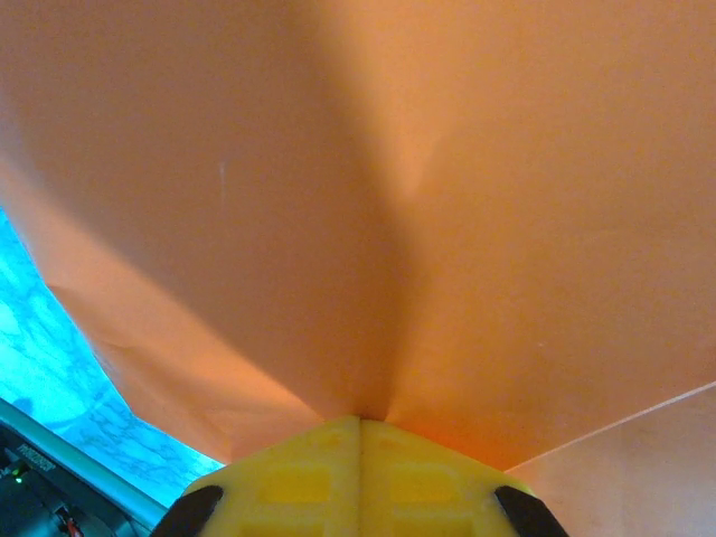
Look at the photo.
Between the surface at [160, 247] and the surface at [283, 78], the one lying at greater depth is the surface at [160, 247].
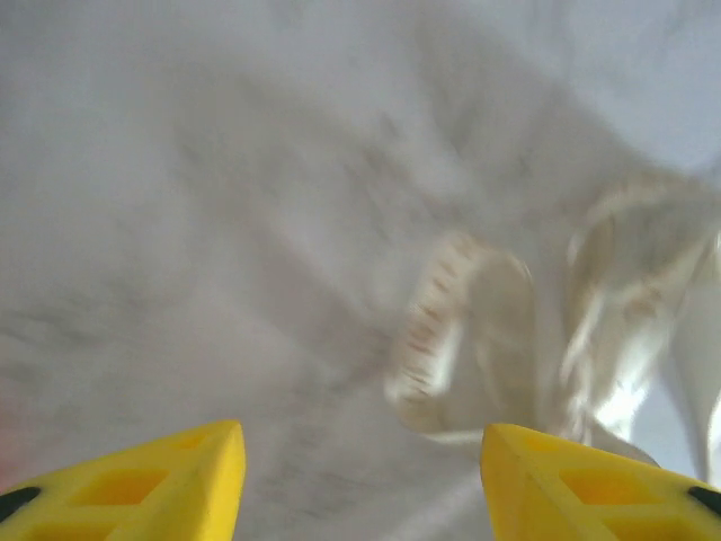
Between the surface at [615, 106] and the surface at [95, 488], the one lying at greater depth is the surface at [615, 106].
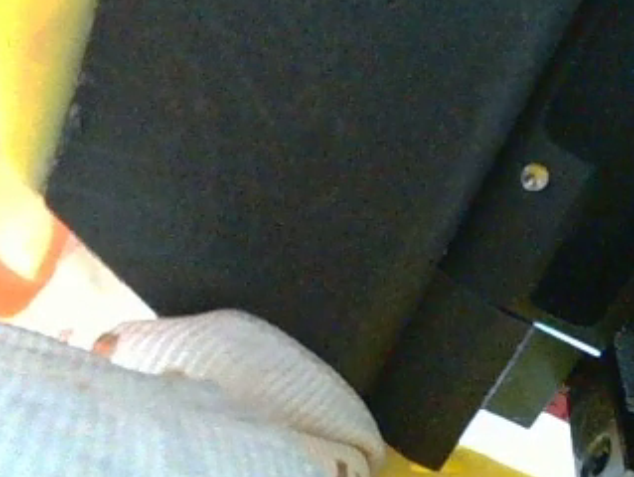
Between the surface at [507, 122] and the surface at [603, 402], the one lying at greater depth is the surface at [603, 402].
